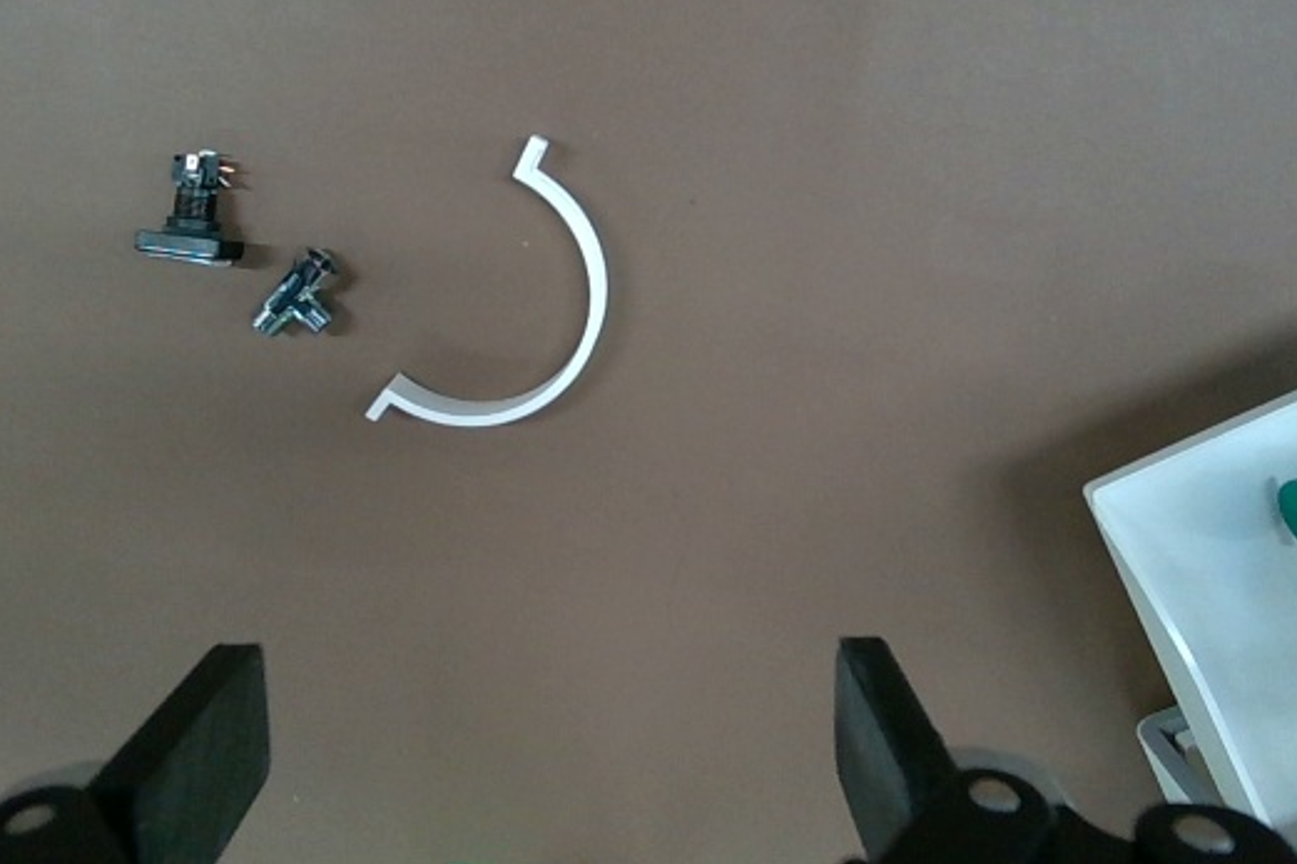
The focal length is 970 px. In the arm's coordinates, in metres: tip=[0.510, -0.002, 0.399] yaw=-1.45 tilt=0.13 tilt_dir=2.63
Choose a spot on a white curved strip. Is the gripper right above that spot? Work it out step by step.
White curved strip: at (407, 397)
Spot straight below the gripper: (655, 267)
Gap right in the image ≈ -0.148 m
Gap up in the image ≈ -0.077 m
Image right, in the arm's axes = (cos(yaw), sin(yaw)) = (cos(-1.45), sin(-1.45)) = (0.121, -0.993)
Image up, in the arm's axes = (-sin(yaw), cos(yaw)) = (0.993, 0.121)
Move = gap right · image right + gap up · image up = -0.148 · (0.121, -0.993) + (-0.077) · (0.993, 0.121) = (-0.094, 0.138) m
New position = tip + move = (0.510, -0.002) + (-0.094, 0.138) = (0.416, 0.136) m
Length of the move = √((-0.094)² + 0.138²) = 0.167 m
Lined up (within 0.02 m)? 0.167 ≥ 0.02, so no
